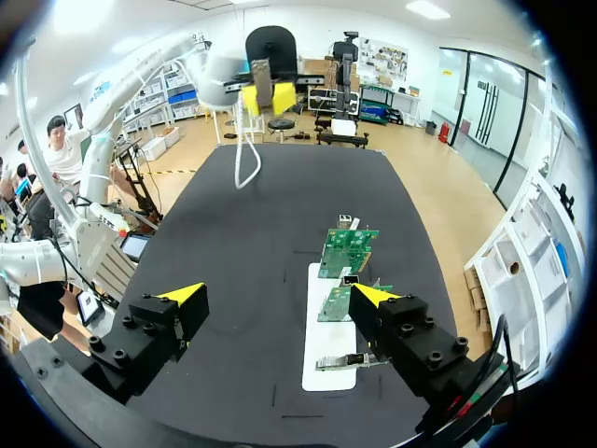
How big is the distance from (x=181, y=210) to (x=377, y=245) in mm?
487

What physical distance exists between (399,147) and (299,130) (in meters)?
1.566

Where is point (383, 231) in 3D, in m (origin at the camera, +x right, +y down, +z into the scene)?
(0.228, 0.032, 0.415)

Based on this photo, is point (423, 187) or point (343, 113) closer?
point (423, 187)

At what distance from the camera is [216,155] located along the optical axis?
0.682 m

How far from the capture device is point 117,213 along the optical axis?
0.474m

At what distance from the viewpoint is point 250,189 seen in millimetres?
530

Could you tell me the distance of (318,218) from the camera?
44.7 centimetres

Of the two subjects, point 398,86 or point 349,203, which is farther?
point 398,86

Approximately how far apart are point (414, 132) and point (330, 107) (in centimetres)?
186.8

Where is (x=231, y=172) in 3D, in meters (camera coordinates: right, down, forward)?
(-0.167, -0.141, 0.592)

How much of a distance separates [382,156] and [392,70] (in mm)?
4127

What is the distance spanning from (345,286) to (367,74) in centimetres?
453.1

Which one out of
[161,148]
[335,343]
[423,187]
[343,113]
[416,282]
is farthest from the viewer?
[161,148]

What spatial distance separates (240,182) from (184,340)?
20.29 inches

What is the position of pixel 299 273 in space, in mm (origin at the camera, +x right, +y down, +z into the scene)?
(27, 102, 349)

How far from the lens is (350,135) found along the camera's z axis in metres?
2.255

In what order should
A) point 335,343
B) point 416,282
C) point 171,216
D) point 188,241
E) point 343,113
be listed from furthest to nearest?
point 343,113, point 171,216, point 188,241, point 416,282, point 335,343

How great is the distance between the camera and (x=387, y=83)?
10.200ft

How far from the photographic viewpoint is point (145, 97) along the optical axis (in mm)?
3404

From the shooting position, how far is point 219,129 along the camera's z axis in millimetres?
2929

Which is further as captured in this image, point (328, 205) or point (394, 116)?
point (394, 116)

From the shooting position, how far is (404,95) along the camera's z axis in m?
3.141
